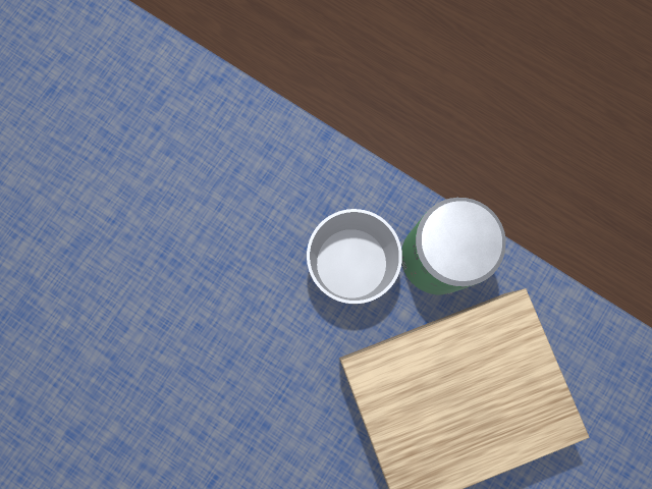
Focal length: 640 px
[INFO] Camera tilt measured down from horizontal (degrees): 82°
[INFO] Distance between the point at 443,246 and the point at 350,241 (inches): 5 inches
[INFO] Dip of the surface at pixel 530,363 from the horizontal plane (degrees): 0°
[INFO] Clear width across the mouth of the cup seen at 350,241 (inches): 3 inches
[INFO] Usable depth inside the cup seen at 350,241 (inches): 2 inches
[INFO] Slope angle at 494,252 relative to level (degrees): 1°
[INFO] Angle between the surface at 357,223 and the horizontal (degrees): 83°
